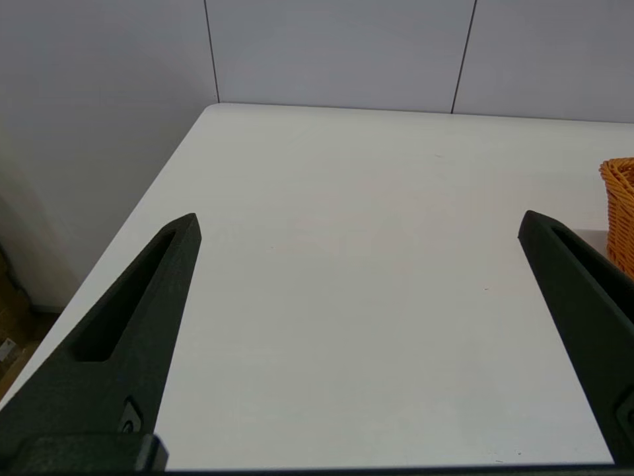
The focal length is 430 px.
(1) What's the range from the camera to the spot at pixel (107, 195)?
Solution: 82.4 cm
(2) What's the range from the camera to the spot at pixel (109, 195)?
Solution: 82.3 cm
(3) What's the range from the camera to the spot at pixel (28, 304)?
Solution: 111.2 cm
(4) What's the range from the camera to the spot at pixel (100, 404)?
Solution: 6.6 cm
(5) What's the range from the camera to the spot at pixel (220, 211)?
Solution: 44.0 cm
(6) What's the range from the camera to the spot at pixel (509, 369)?
Solution: 30.1 cm
(7) What is the distance between the camera and the spot at pixel (84, 430)?
Solution: 6.2 cm
